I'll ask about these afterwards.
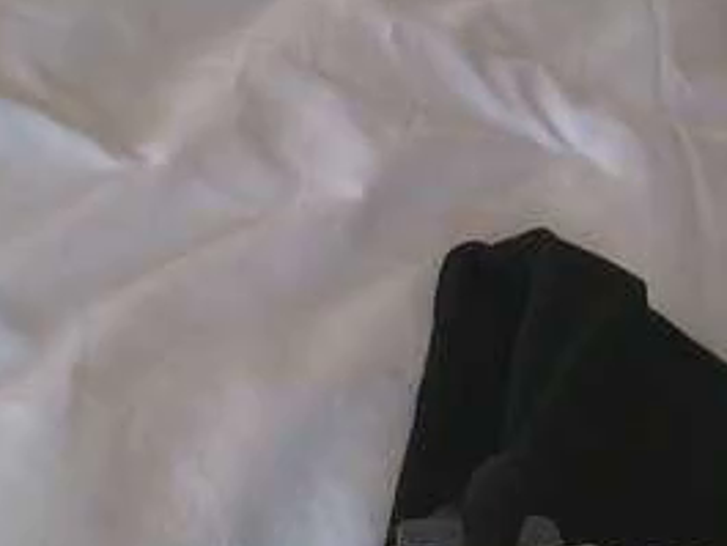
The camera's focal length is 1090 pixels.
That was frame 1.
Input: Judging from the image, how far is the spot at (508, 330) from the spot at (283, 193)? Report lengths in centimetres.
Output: About 8.3 cm.
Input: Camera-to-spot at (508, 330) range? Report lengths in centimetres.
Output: About 33.8 cm.
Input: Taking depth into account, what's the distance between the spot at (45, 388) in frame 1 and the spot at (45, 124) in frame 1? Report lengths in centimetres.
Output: About 10.1 cm.
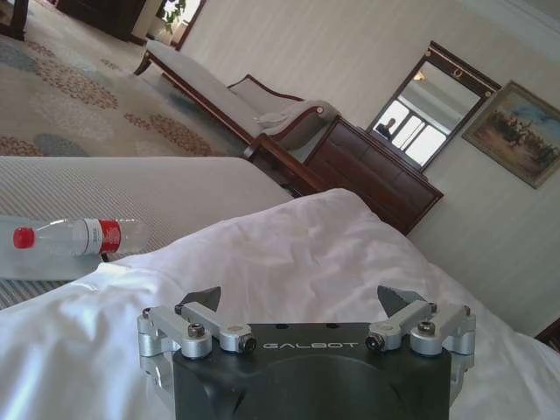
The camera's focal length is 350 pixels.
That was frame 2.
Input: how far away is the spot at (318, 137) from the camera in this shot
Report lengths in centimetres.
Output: About 339.0 cm.
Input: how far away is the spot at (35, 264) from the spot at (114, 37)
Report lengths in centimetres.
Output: About 444.9 cm.
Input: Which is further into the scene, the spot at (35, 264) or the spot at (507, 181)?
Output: The spot at (507, 181).
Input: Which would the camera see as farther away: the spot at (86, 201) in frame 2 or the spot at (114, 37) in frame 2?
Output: The spot at (114, 37) in frame 2.
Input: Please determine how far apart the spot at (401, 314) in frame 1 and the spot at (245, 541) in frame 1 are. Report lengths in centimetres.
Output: About 10.6 cm.
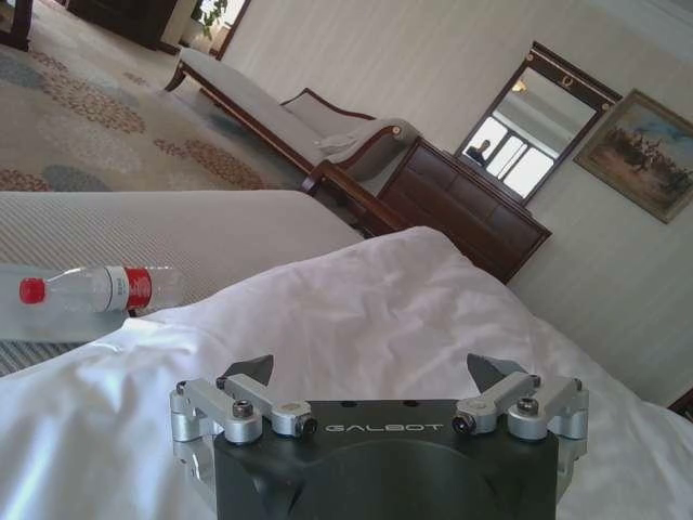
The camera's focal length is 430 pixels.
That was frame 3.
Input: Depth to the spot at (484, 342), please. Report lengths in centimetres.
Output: About 91.7 cm.
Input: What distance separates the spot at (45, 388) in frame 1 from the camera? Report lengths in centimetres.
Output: About 25.6 cm.
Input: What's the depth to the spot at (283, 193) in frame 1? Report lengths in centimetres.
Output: About 34.7 cm.
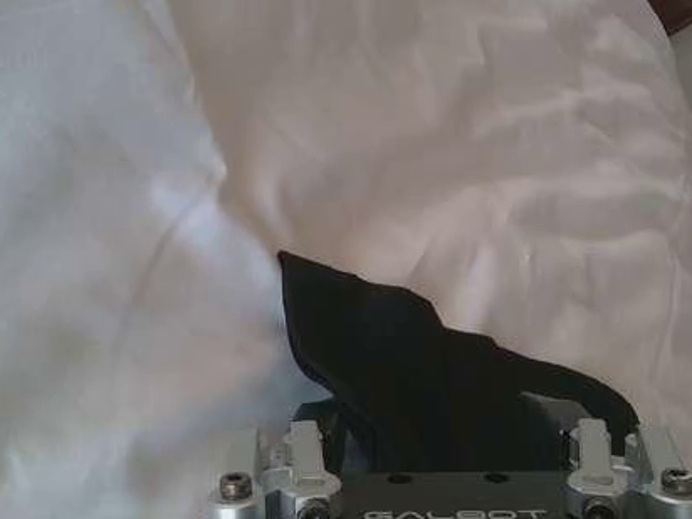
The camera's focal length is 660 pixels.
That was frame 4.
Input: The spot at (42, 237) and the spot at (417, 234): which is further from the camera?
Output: The spot at (417, 234).
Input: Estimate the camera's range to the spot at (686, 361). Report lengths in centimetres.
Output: About 52.7 cm.
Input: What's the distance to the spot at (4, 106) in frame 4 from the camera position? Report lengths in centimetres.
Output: About 16.0 cm.
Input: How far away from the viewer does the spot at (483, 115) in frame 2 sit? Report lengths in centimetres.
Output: About 308.9 cm.
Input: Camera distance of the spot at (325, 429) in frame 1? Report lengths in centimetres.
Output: About 28.2 cm.
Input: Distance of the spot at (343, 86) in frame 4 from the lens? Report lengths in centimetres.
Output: About 29.2 cm.
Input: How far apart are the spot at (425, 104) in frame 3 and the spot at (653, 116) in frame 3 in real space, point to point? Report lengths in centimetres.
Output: About 160.5 cm.
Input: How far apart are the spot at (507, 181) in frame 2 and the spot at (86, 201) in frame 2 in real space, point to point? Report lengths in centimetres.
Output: About 343.7 cm.
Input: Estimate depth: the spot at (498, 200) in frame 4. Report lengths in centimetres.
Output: About 37.6 cm.
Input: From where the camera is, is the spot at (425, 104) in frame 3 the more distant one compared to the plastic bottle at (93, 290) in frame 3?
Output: Yes.
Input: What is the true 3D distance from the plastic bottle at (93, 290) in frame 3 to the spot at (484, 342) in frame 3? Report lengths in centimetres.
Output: About 73.5 cm.
